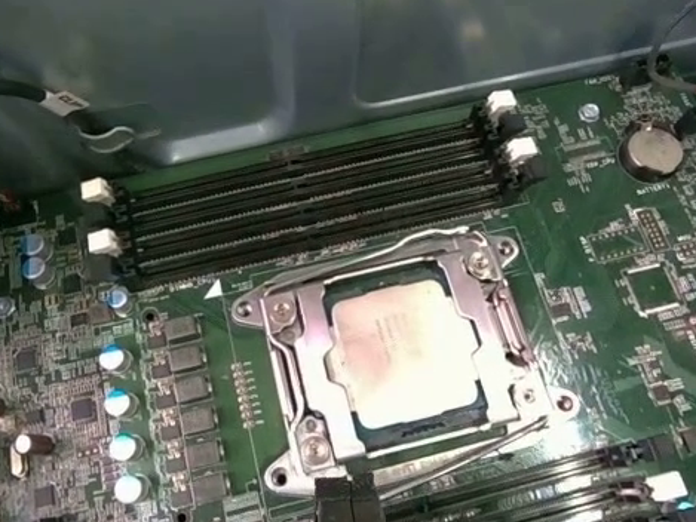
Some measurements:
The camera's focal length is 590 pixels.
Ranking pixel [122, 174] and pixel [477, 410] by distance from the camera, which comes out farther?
Pixel [122, 174] lies farther out.

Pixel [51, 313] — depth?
It's 19.6 cm away.

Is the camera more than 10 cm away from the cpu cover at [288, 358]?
Yes.

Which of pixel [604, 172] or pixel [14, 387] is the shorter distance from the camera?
The closer one is pixel [14, 387].

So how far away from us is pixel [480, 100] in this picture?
Roughly 23.5 cm from the viewpoint.

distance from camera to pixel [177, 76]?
Maybe 18.4 cm.

